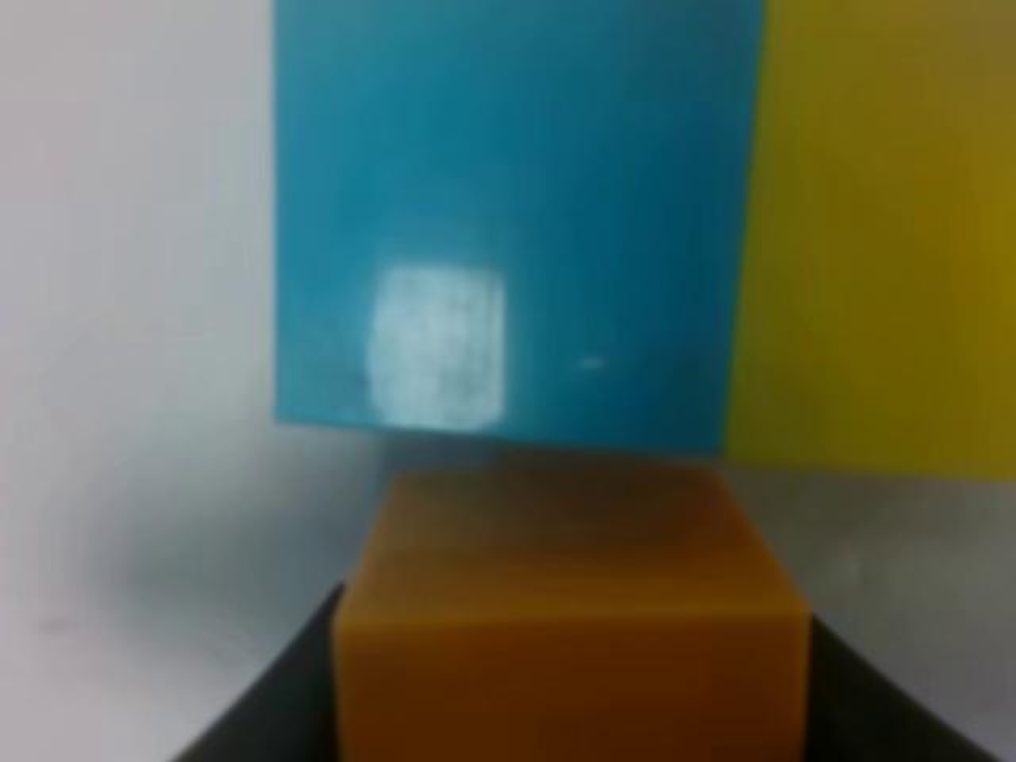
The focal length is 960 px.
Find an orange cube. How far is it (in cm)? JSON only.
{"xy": [567, 610], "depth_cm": 9.1}
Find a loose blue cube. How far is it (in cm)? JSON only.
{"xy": [508, 208], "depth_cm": 8.7}
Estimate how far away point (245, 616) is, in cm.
13.7
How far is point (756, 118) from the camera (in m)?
0.085
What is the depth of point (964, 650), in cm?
12.9
